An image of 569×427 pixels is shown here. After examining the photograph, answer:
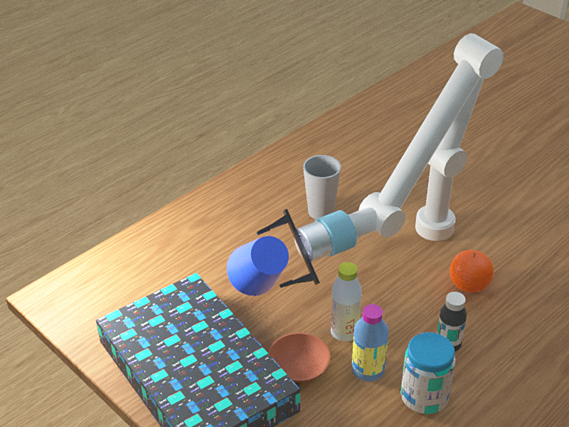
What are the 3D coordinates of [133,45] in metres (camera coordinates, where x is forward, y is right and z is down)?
(3.658, -0.597, -0.662)

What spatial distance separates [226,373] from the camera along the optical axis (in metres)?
1.423

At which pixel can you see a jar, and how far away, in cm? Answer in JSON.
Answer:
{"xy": [427, 373], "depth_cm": 136.9}

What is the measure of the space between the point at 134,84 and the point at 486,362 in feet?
7.385

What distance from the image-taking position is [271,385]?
4.613 ft

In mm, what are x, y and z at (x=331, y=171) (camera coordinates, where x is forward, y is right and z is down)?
(1762, 90, -79)

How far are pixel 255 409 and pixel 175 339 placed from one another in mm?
191

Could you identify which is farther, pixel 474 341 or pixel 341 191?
pixel 341 191

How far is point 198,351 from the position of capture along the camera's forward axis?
4.781 feet

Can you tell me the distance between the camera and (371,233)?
5.736 feet

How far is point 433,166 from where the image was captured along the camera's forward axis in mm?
1638

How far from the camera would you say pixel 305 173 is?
1.717 metres

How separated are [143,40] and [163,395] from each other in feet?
8.270

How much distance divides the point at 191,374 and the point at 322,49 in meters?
2.394

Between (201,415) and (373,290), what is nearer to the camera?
(201,415)

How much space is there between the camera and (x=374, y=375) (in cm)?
147.3

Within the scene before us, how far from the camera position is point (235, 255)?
4.982ft

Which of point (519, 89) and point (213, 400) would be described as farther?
point (519, 89)
